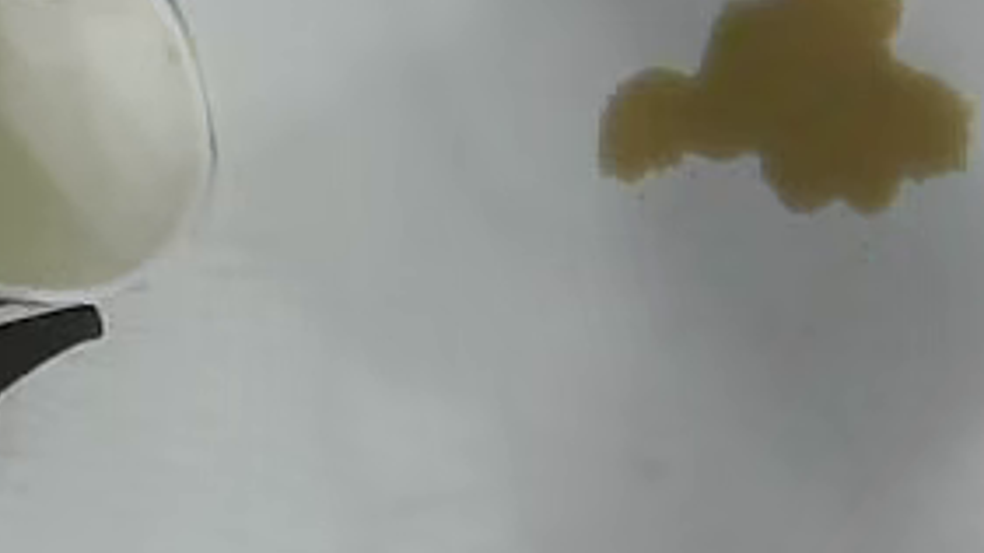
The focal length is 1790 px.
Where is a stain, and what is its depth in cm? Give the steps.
Position in the image: (800, 85)
Edge pixels: (724, 12), (821, 206)
Span in the image = √((821 − 724)² + (206 − 12)²) = 217 px
Actual span ≈ 3.7 cm
Distance = focal length × actual span ÷ span in the image = 1790 × 3.7 ÷ 217 = 30.5 cm
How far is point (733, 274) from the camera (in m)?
0.307
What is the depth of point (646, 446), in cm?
32.0
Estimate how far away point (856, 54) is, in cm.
29.1
